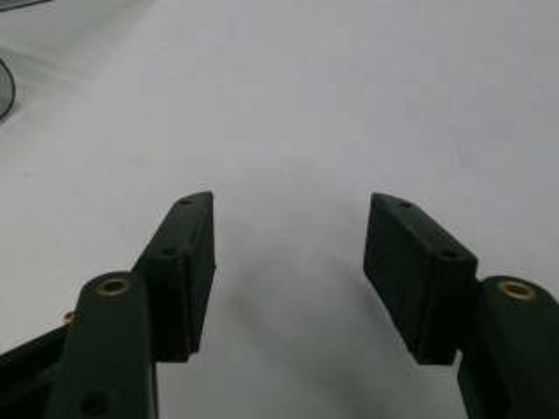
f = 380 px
Looking at this photo, what's the depth of the point at x=142, y=210? Give it in millimeters. Use a full sentence.
Answer: The z-distance from the camera to the point at x=142, y=210 is 135 mm.
Using depth, how far is the point at x=264, y=369 from the point at x=341, y=137? Give it in millimeters. Use a full sentence.
Answer: Measured in 3D, the distance from the point at x=264, y=369 to the point at x=341, y=137 is 90 mm.
What's the z-distance of the point at x=207, y=233 from the camera? Give it in millimeters. Use a full sentence.
Answer: The point at x=207, y=233 lies at roughly 88 mm from the camera.
distance camera the point at x=25, y=37
Give it in millimeters. Use a full sentence.
Answer: From the look of it, the point at x=25, y=37 is 200 mm from the camera.
Say which is more distant from the camera: the point at x=297, y=229 or the point at x=264, y=369. Use a full sentence.
Answer: Out of the point at x=297, y=229 and the point at x=264, y=369, the one further from the camera is the point at x=297, y=229.
Kindly provide the distance between the point at x=25, y=37 and the point at x=142, y=210. Give it in millimeters. Use a full sentence.
Answer: The distance from the point at x=25, y=37 to the point at x=142, y=210 is 147 mm.
Please report the distance between the lens and the point at x=446, y=168. Give it in millimeters. Use a full sentence.
Answer: The estimated depth of the point at x=446, y=168 from the camera is 139 mm.
Can you tell how far the point at x=341, y=137 is from the camera? Give it in millimeters. Use a full sentence.
Answer: The camera depth at the point at x=341, y=137 is 150 mm.
